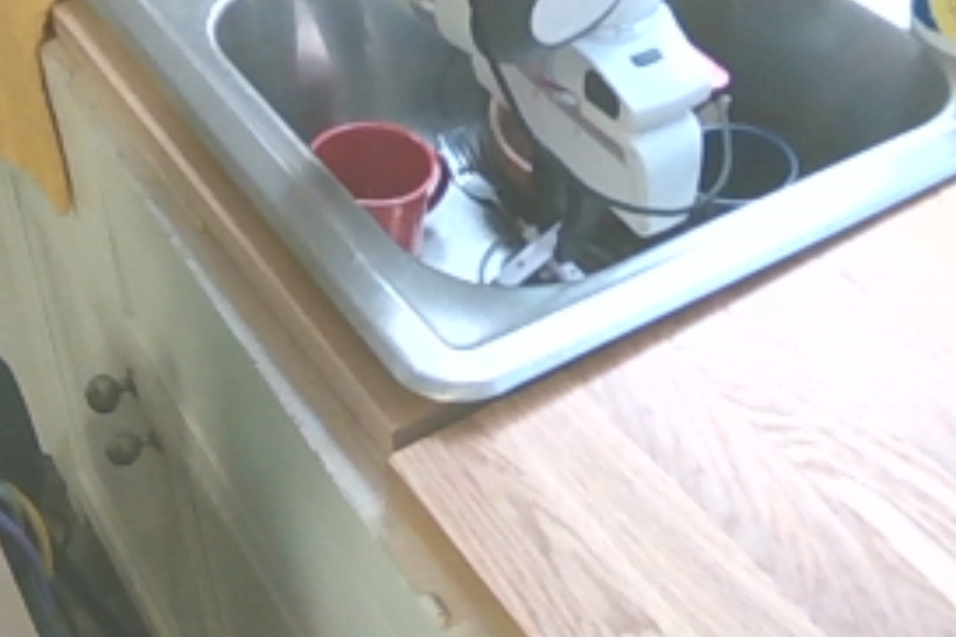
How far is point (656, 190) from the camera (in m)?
0.807
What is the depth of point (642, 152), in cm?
79.3
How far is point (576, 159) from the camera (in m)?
0.870
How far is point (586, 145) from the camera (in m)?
0.854
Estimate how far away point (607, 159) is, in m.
0.838
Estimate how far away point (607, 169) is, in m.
0.841
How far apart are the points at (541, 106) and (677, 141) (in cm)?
11.7
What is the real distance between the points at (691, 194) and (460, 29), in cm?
20.0
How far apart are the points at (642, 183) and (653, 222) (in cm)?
3.0
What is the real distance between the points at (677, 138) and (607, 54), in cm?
6.4
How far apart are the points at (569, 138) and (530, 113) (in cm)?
4.4
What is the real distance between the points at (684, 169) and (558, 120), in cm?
9.9
